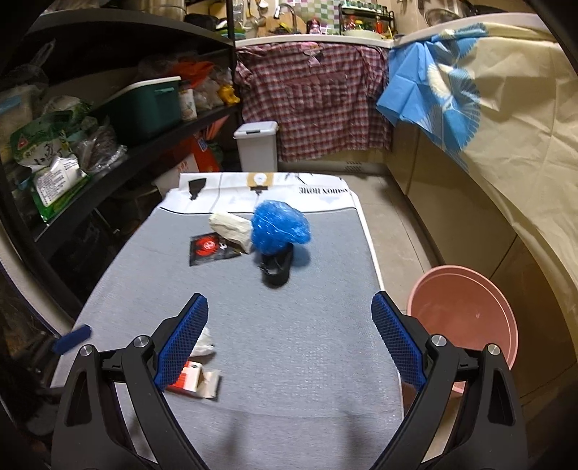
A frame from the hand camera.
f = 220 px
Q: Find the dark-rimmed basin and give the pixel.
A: No dark-rimmed basin visible.
Q: Distance between the spot at pixel (x=333, y=282) and the red carton at (x=188, y=379) please
No need to be exact. Write numbers in words.
A: Two hundred sixteen millimetres.
Q: Is the spot at pixel (x=314, y=242) further back in the scene than the small white lidded bin? (yes/no)
A: No.
